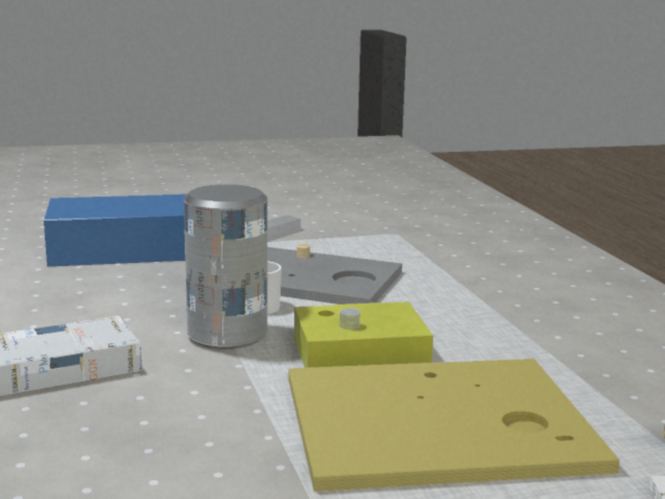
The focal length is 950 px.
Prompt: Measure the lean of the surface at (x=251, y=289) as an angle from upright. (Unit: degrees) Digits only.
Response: 0

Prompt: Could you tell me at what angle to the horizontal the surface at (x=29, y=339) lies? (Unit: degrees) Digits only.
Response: 0

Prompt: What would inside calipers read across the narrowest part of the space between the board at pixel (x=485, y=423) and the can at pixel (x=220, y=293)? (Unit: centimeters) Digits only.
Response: 6.8

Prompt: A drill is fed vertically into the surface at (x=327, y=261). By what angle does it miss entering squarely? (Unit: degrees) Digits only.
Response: 0

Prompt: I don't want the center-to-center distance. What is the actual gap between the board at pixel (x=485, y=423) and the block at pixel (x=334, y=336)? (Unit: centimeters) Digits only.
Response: 0.7

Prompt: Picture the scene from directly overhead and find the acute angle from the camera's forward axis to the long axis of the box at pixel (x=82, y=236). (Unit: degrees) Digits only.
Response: 78

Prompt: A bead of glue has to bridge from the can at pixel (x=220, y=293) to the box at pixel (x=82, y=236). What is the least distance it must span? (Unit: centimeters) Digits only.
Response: 17.3

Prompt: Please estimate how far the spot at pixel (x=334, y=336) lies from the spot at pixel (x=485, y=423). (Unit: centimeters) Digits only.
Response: 14.4

